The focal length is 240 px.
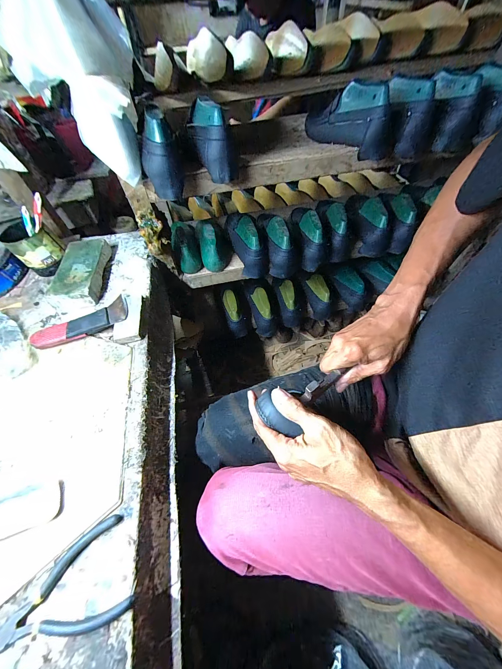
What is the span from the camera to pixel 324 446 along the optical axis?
0.832 ft

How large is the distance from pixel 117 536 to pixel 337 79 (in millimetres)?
1069

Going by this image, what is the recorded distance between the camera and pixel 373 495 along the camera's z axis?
0.24m

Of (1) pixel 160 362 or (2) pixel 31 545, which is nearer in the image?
(2) pixel 31 545

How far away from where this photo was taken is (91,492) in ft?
1.07

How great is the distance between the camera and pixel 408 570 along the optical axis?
11.35 inches

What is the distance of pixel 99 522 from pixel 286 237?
0.64 meters

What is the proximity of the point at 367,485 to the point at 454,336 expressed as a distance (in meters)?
0.19

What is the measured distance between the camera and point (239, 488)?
35.8 centimetres

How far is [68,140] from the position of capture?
2.814 ft

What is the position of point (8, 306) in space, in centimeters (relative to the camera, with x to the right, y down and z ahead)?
(-52.8, -6.1, 52.6)

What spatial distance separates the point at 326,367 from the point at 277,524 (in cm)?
22.2

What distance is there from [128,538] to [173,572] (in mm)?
80

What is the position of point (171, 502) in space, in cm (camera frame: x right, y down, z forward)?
(-11.8, 25.0, 35.9)

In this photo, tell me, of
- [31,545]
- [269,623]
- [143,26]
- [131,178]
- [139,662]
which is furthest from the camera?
[143,26]

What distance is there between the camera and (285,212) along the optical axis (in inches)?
33.36

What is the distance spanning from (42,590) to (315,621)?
28.98 inches

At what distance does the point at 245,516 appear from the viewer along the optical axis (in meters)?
0.33

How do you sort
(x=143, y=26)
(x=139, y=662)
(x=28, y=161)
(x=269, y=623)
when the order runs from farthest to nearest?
(x=143, y=26) > (x=28, y=161) > (x=269, y=623) > (x=139, y=662)

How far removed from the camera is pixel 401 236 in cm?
68.8

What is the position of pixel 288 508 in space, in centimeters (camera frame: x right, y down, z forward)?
(5.2, 24.0, 33.3)

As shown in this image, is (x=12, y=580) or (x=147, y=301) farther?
(x=147, y=301)

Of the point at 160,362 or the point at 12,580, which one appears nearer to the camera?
the point at 12,580
